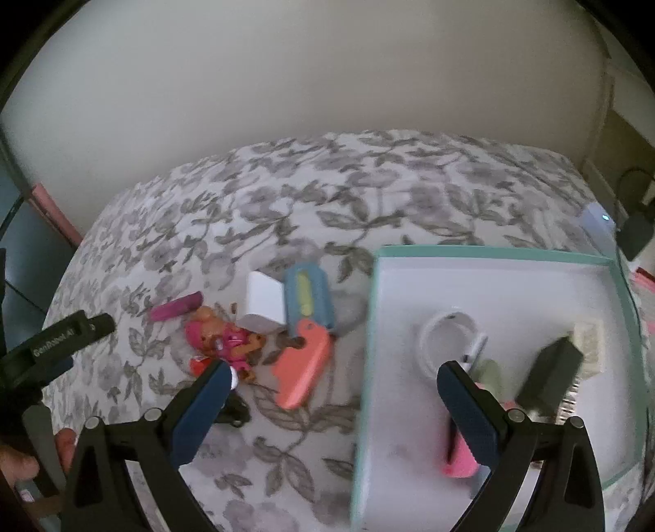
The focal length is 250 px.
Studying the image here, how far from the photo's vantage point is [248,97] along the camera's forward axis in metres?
0.374

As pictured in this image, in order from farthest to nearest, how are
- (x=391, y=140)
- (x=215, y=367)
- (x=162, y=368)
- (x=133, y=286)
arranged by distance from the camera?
(x=391, y=140), (x=133, y=286), (x=162, y=368), (x=215, y=367)

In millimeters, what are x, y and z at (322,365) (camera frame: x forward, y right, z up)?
(187, -7, -59)

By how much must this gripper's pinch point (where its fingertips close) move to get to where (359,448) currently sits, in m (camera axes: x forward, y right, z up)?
(0.004, 0.016, -0.063)

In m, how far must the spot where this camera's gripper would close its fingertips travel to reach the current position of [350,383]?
0.068

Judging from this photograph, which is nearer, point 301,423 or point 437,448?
point 437,448

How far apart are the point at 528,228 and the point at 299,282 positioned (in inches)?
10.43

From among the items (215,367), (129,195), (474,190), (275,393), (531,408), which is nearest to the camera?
(215,367)

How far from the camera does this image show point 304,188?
31.6 cm

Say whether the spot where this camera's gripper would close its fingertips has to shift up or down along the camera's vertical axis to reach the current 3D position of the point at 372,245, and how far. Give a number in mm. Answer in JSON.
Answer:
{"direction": "up", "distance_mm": 79}

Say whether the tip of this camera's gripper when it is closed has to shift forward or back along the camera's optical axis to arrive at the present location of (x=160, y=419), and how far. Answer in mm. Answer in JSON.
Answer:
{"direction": "back", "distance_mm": 69}

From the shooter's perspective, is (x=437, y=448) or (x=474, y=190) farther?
(x=474, y=190)

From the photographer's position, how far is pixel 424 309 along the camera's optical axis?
0.200 metres

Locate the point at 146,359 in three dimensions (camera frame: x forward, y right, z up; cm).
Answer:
(22.9, -21.8, -8.2)

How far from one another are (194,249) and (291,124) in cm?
31.6

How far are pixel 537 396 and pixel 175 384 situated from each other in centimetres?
31.8

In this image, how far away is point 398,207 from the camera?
10.46 inches

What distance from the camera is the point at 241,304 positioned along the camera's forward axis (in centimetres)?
19.4

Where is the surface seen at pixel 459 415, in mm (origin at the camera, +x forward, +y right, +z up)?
(83, 51, -51)

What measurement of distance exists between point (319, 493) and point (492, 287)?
0.225m

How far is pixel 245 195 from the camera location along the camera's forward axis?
339mm

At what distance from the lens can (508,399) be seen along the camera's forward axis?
146 mm

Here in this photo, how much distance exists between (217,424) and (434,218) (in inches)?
11.66

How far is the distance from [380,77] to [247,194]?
1.009 ft

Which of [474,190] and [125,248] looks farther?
[125,248]

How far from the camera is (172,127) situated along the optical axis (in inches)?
16.80

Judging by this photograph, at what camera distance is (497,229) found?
0.230m
